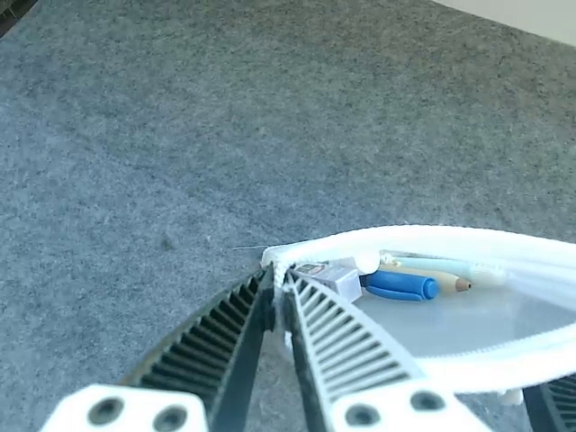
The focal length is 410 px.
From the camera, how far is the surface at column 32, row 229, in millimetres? 311 mm
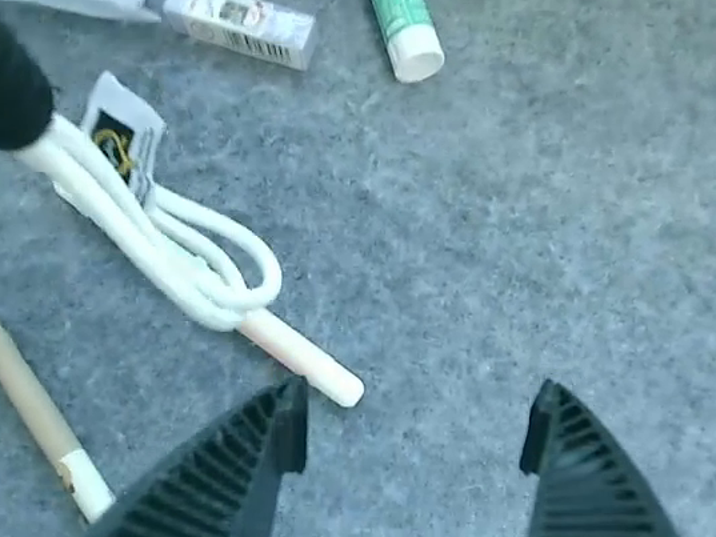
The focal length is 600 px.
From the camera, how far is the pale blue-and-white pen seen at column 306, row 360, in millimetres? 208 mm
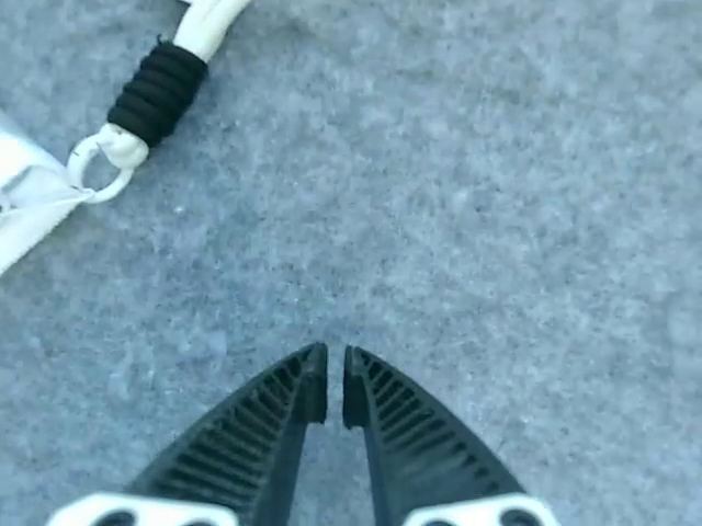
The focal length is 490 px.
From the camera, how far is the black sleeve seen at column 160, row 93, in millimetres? 144 mm
